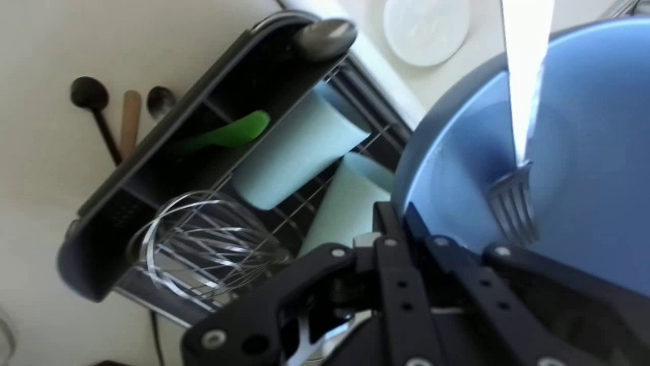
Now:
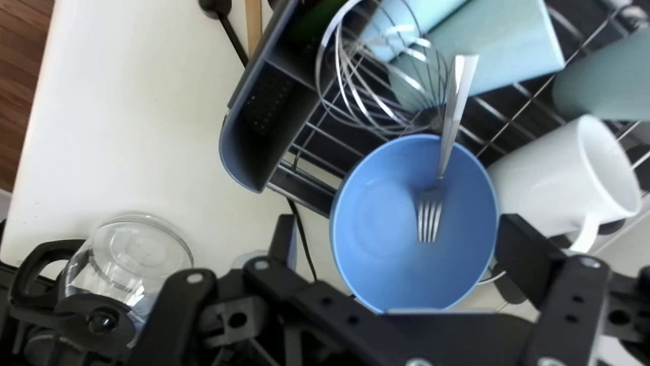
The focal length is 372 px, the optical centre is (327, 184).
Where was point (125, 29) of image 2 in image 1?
out of view
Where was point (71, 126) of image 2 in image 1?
out of view
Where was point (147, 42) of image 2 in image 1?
[5, 118]
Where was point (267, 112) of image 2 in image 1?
[128, 209]
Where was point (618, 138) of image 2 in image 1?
hidden
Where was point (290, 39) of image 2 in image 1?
[160, 154]
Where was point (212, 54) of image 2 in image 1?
[80, 141]
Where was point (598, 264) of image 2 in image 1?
on the gripper
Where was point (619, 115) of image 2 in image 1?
hidden
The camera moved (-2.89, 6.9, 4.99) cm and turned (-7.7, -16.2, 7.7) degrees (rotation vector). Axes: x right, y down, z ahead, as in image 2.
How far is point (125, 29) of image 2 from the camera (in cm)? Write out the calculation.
In image 1: out of view, so can't triangulate
Estimated depth ~ 41.2 cm
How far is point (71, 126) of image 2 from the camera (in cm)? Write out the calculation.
In image 1: out of view, so can't triangulate
Estimated depth ~ 47.0 cm
